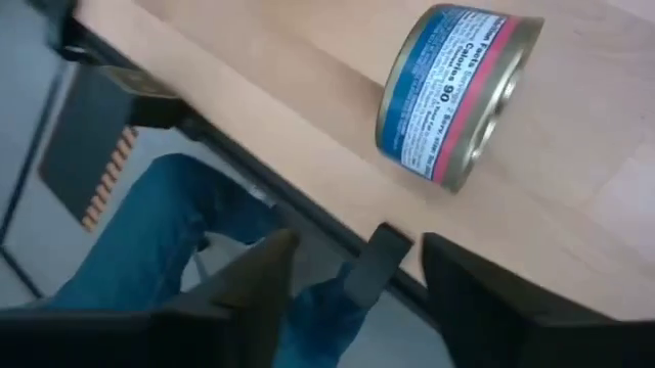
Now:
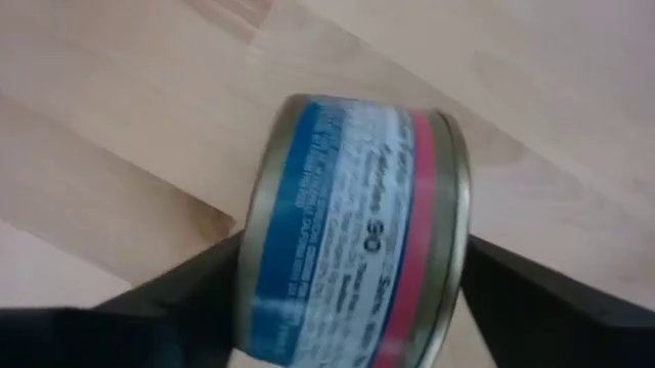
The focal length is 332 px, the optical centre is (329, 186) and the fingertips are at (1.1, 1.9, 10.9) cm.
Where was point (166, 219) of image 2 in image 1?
[355, 97]
